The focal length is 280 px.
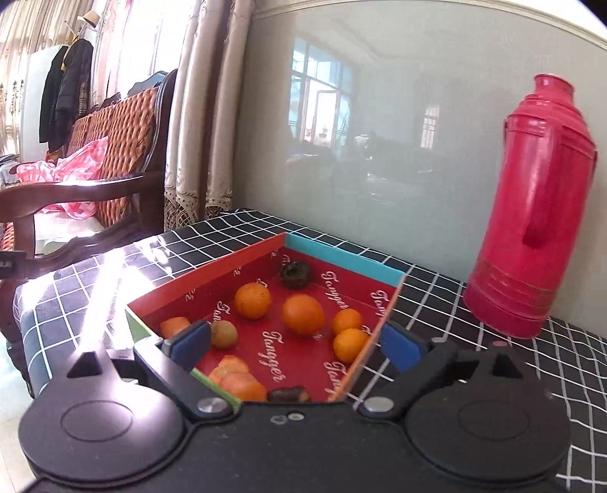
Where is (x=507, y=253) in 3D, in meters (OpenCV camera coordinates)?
(0.268, -0.005, 0.287)

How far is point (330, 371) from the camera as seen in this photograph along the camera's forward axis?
0.770 feet

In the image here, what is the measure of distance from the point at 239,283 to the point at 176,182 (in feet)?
1.404

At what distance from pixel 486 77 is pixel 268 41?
1.683 ft

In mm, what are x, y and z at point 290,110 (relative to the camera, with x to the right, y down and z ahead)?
(-14, -331, 573)

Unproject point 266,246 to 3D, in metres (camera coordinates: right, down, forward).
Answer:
(-0.036, -0.014, 0.345)

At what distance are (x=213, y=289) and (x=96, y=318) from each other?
13.9 cm

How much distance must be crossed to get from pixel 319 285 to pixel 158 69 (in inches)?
54.08

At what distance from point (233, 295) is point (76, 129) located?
199.9 centimetres

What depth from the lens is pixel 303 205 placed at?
2.015 ft

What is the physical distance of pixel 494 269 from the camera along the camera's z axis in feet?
1.010

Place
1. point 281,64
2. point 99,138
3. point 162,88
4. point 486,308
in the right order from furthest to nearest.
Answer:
point 99,138
point 162,88
point 281,64
point 486,308

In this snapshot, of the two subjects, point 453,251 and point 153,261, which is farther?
point 453,251

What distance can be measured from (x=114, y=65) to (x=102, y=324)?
5.970 ft

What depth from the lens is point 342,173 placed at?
0.544 meters

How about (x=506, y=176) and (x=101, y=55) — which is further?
(x=101, y=55)

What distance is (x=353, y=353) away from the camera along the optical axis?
23.4 centimetres

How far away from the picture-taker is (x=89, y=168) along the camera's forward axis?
2.791ft

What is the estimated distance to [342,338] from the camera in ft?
0.797

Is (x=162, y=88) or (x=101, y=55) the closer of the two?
(x=162, y=88)

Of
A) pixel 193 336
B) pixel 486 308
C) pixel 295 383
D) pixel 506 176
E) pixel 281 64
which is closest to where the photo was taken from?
pixel 193 336

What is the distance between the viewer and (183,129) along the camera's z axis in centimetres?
56.0

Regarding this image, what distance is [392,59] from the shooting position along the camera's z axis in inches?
16.29
